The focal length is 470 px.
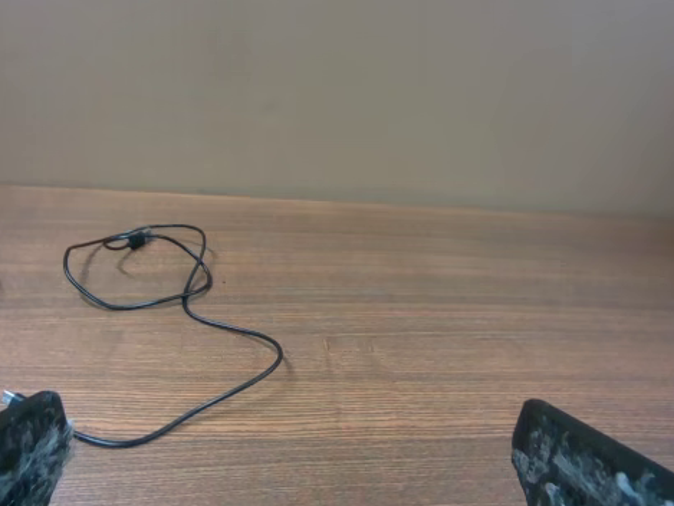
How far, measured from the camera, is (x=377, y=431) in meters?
0.311

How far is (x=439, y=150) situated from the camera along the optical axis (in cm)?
63.8

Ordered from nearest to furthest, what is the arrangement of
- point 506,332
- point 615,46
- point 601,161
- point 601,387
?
point 601,387, point 506,332, point 615,46, point 601,161

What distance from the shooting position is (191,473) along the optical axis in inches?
10.33

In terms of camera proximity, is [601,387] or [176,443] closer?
[176,443]

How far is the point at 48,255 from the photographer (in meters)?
0.430

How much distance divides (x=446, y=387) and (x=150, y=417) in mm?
212

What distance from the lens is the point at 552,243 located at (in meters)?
0.608

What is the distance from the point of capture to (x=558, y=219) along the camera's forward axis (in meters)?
0.684

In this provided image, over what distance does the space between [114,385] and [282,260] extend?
217 millimetres

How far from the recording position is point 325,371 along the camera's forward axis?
13.86 inches

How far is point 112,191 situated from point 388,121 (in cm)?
36.4

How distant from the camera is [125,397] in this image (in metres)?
0.301

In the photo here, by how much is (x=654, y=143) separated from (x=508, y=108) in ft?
0.753

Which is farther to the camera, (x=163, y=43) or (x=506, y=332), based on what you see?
(x=163, y=43)

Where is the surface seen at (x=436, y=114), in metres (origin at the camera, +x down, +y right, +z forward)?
(-0.179, 0.126, 0.613)

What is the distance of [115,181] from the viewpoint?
1.919 ft

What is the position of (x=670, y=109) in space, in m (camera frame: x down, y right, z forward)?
(-0.192, 0.446, 0.662)

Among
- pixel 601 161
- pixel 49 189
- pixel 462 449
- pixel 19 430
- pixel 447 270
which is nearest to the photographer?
pixel 19 430

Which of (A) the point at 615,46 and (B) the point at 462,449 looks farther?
(A) the point at 615,46

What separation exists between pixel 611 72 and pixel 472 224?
0.261 metres

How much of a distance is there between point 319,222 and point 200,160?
0.578ft

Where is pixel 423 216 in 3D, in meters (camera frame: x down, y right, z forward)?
(-0.048, 0.112, 0.628)
